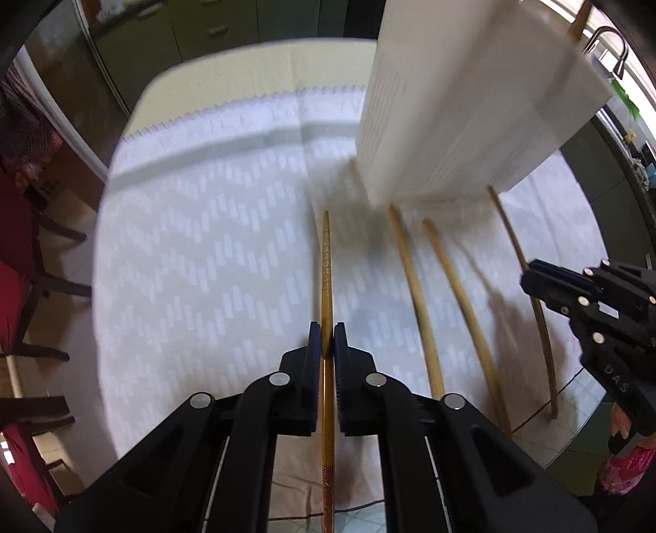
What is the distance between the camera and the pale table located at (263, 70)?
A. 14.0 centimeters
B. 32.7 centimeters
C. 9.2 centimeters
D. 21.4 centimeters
D.
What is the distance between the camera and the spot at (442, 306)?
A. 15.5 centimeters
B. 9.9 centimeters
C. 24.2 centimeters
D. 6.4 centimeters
A.
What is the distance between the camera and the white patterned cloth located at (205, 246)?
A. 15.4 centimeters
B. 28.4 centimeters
A.
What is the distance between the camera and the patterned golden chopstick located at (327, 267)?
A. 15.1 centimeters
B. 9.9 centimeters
A.
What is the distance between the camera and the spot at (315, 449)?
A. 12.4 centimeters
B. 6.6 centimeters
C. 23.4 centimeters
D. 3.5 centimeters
A.
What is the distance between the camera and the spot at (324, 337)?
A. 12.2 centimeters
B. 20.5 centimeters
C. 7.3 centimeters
A.
